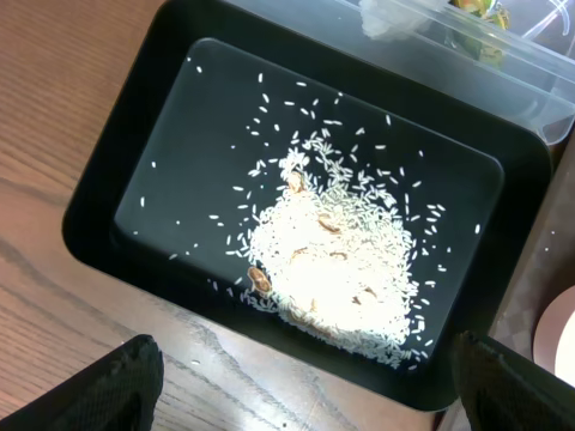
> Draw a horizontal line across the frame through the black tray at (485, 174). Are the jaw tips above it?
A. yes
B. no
B
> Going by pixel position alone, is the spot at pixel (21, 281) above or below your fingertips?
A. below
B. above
B
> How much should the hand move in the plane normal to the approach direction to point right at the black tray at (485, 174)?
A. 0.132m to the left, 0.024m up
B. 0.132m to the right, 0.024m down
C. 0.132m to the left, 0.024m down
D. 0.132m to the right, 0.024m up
B
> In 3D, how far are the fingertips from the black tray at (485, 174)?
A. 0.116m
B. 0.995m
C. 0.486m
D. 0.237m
D
